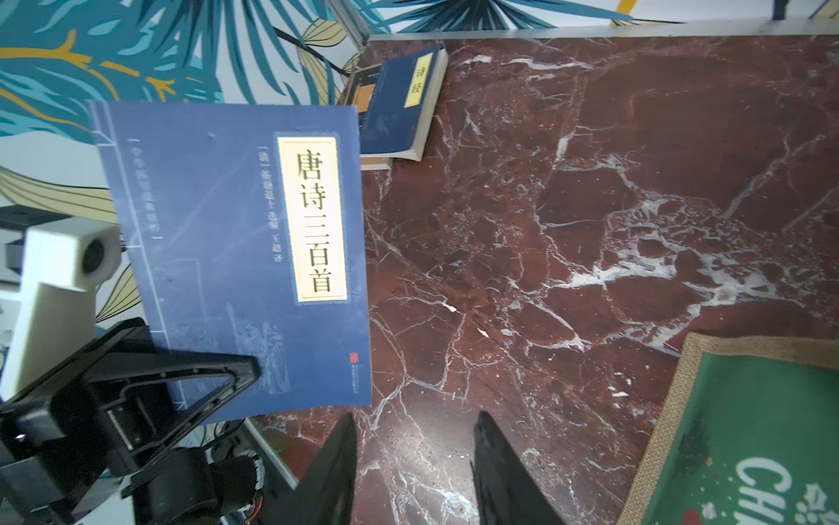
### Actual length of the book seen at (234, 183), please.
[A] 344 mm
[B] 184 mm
B

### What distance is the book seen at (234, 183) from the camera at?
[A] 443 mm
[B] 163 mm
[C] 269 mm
B

